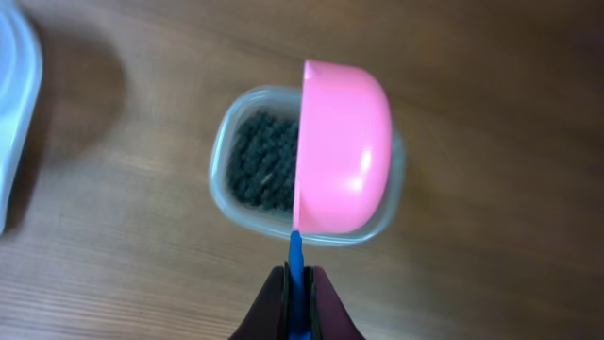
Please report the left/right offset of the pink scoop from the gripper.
Right: 1.5 centimetres
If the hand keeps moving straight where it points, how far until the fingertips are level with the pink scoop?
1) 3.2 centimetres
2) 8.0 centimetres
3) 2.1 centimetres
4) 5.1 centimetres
3
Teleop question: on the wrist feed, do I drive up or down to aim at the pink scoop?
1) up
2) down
1
